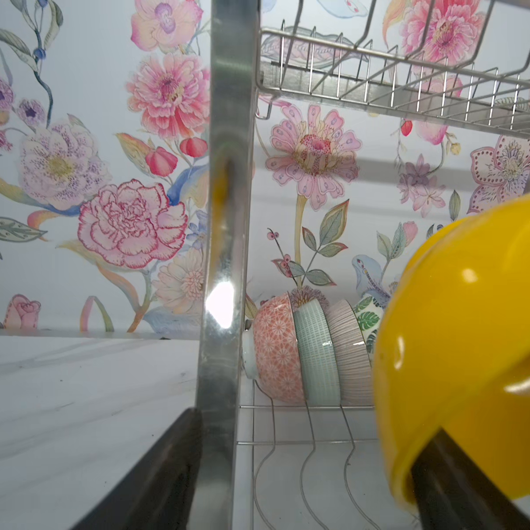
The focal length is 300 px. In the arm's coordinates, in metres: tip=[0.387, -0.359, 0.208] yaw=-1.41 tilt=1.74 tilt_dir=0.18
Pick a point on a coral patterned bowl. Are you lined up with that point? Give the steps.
Coral patterned bowl: at (275, 337)
Where the gripper would land if lowered straight down: below the image
Offset right in the image ≈ -0.014 m
Offset up in the image ≈ 0.181 m
Image right, in the arm's axes = (cos(yaw), sin(yaw)) = (cos(-1.41), sin(-1.41)) = (0.160, -0.987)
Image up, in the arm's axes = (-sin(yaw), cos(yaw)) = (0.987, 0.160)
Move = offset right × image right + offset up × image up = -0.014 × (0.160, -0.987) + 0.181 × (0.987, 0.160) = (0.176, 0.043) m
New position = tip + move = (0.387, -0.359) + (0.176, 0.043) = (0.563, -0.316) m
Distance to move = √(0.176² + 0.043²) = 0.181 m
Lined up (within 0.02 m)? 0.181 ≥ 0.02, so no
